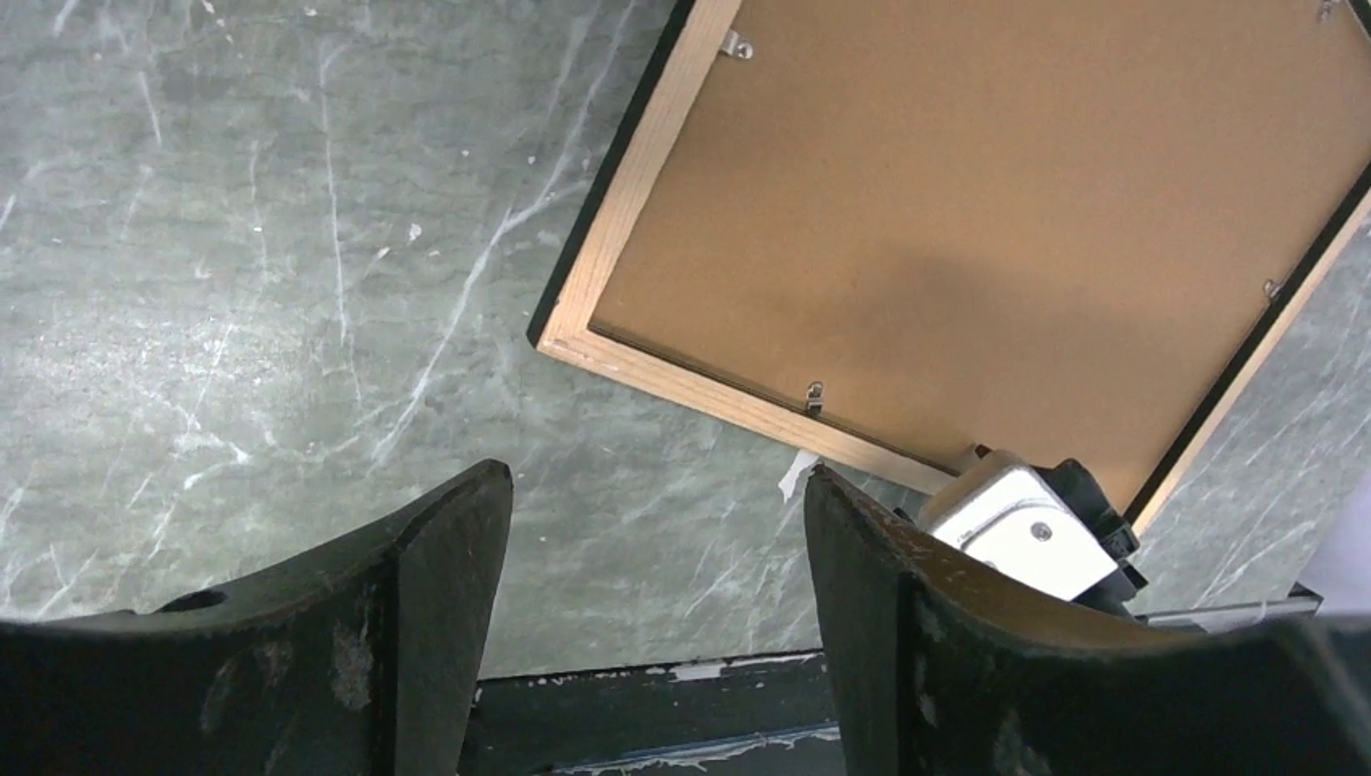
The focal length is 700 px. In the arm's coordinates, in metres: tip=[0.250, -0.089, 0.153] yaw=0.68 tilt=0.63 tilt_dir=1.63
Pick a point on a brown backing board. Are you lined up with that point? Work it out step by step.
Brown backing board: pixel (959, 227)
Spot straight below the gripper: (523, 307)
Gap right in the picture ≈ 0.207 m
Gap up in the picture ≈ 0.022 m
Picture right, in the arm's axes = (cos(yaw), sin(yaw)) = (cos(0.68), sin(0.68)) = (0.778, 0.629)
Picture up, in the arm's axes = (-sin(yaw), cos(yaw)) = (-0.629, 0.778)
Move = gap right * picture right + gap up * picture up = 0.207 * (0.778, 0.629) + 0.022 * (-0.629, 0.778) = (0.147, 0.147) m
Target = tip + move = (0.250, -0.089) + (0.147, 0.147) = (0.397, 0.058) m
Length of the move = sqrt(0.147^2 + 0.147^2) = 0.208 m
Lined up (within 0.02 m)? 0.208 >= 0.02, so no
